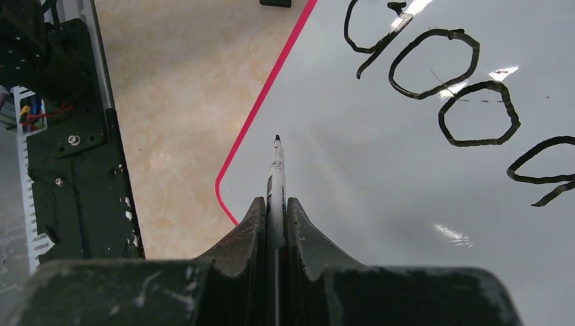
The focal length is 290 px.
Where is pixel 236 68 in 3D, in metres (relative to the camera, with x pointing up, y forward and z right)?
(0.125, 0.380, -0.067)

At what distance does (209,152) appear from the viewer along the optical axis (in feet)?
1.168

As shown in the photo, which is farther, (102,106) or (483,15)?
(102,106)

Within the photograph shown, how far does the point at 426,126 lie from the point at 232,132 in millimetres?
246

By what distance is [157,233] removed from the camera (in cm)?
33.8

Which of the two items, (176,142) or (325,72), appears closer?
(325,72)

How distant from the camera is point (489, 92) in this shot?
13.9cm

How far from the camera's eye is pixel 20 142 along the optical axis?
0.375 metres

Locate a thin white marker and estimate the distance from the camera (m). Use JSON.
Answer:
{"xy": [276, 173], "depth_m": 0.156}

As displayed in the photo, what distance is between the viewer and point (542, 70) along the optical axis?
0.125 meters

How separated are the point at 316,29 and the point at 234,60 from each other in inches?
8.92

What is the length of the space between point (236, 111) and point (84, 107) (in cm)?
20.0

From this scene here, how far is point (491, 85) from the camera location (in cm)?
13.8

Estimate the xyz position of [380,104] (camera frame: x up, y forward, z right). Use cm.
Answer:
(3.6, 17.4, 5.5)

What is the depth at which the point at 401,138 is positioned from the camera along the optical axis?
0.173 m

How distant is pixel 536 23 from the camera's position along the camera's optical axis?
12.2 centimetres

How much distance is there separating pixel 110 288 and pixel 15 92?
20.49 inches

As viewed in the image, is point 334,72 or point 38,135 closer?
point 334,72
